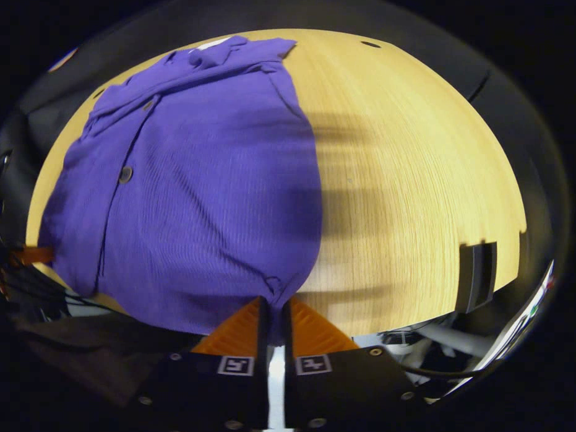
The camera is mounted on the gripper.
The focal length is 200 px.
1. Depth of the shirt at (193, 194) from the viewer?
Looks like 146 mm.
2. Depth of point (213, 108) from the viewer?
Looks like 178 mm.
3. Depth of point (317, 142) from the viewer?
Looks like 168 mm.
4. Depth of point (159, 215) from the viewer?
Looks like 140 mm.
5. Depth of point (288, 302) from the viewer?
Looks like 127 mm.
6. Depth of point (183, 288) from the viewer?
Looks like 129 mm.
